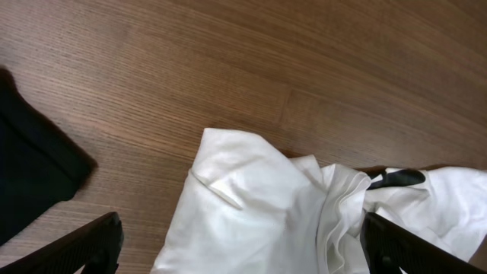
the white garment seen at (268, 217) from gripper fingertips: 0.15 m
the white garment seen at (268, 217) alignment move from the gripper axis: 0.02 m to the right, then 0.10 m down
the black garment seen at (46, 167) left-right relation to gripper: left
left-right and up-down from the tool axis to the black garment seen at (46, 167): 0.15 m to the left, then 0.03 m down
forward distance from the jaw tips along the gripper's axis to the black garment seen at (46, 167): 0.09 m
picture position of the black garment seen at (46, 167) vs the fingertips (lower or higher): higher
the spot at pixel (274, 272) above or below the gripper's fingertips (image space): below
